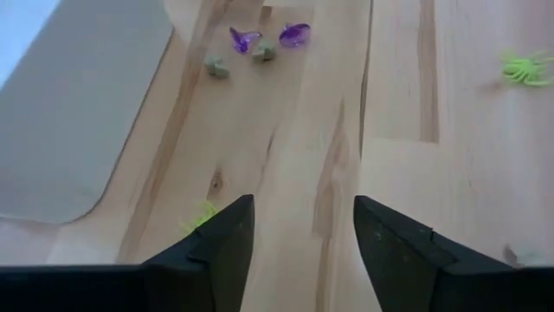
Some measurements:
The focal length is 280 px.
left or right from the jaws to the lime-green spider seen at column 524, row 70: Right
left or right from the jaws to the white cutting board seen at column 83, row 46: Left
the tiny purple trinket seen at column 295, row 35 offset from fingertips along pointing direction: 13.1 cm
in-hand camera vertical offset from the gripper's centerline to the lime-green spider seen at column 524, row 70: Up by 4.8 cm
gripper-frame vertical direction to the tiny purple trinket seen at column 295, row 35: Up
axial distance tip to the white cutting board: 6.1 cm
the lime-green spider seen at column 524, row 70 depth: 17.2 cm
